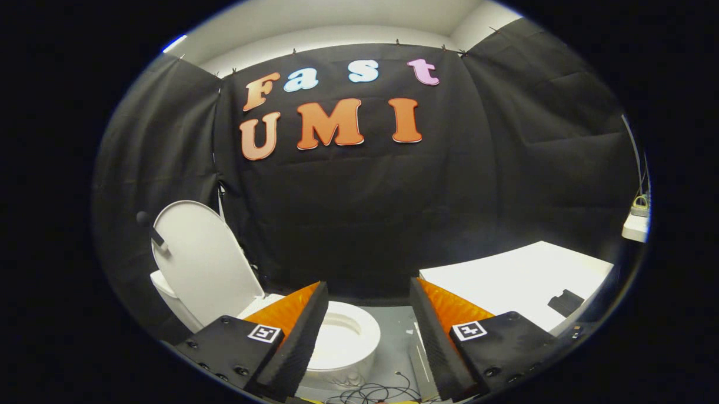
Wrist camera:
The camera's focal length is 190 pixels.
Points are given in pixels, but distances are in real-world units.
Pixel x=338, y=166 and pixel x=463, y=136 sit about 76.7 centimetres from each other.
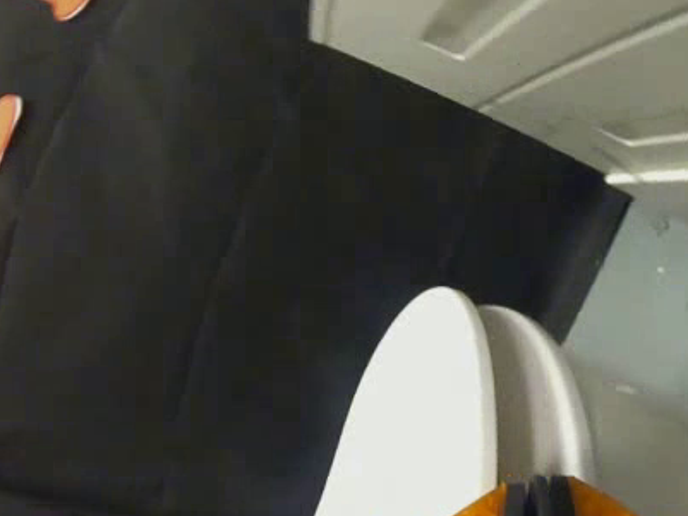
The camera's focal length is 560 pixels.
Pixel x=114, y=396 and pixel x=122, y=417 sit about 5.6 centimetres from each other.
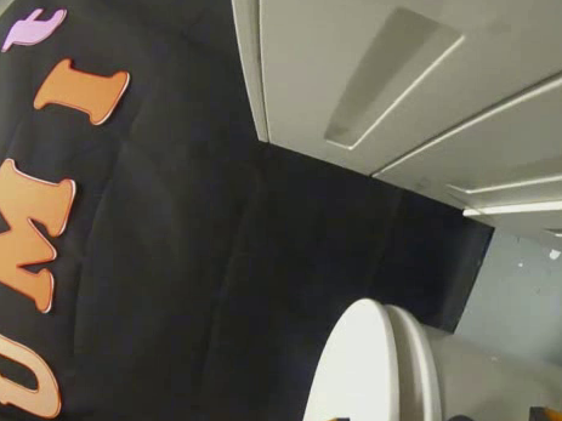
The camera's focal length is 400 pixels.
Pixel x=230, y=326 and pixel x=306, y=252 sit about 31.9 centimetres from each other.
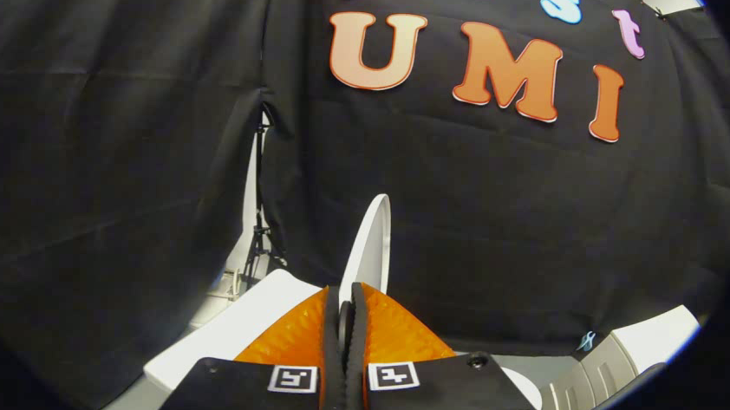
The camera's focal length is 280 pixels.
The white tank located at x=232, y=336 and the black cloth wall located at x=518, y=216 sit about 94.5 centimetres from each other.
